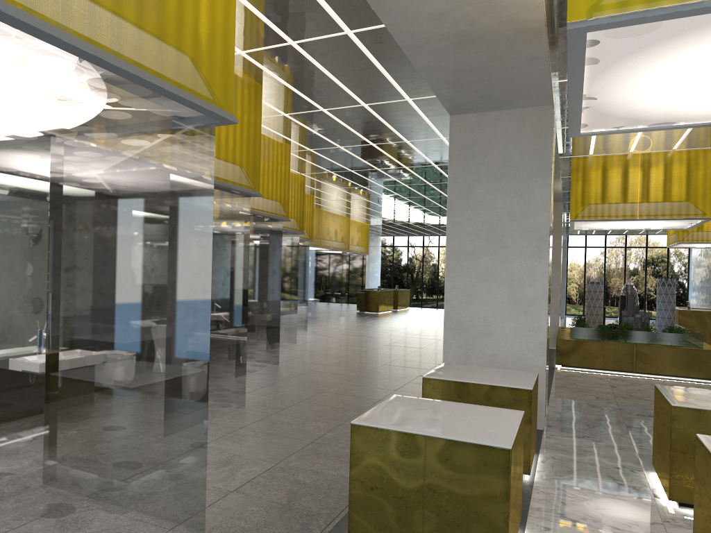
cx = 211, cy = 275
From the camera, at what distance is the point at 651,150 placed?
15181 mm

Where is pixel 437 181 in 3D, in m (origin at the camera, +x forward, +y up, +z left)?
(21.08, 3.35, -8.06)

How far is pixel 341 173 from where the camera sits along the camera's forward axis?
20.0m

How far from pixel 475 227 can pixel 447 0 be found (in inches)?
200

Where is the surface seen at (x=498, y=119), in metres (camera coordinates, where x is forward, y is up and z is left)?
(10.17, 2.69, -4.94)

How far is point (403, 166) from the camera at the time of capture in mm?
18433

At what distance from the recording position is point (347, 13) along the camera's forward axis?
779 centimetres

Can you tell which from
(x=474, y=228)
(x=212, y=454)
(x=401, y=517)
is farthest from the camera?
(x=474, y=228)

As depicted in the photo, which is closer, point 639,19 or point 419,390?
point 639,19

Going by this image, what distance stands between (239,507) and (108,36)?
15.4ft

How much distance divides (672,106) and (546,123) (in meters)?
4.43

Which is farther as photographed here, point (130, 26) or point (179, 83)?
point (179, 83)

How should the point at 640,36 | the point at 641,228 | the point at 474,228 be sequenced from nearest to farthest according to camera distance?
the point at 640,36, the point at 474,228, the point at 641,228

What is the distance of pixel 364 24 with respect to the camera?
8.11m

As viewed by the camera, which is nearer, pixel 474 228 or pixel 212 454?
pixel 212 454

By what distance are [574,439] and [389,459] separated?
5922 millimetres

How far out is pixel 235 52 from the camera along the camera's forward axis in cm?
928

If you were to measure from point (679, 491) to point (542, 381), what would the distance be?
3441 millimetres

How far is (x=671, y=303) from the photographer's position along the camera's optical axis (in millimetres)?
17460

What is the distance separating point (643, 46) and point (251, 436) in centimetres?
664

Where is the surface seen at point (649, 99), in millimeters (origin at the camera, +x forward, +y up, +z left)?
(5426, 1612, -4017)

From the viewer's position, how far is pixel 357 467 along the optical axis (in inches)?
206

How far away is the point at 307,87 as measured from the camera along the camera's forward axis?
35.9 ft
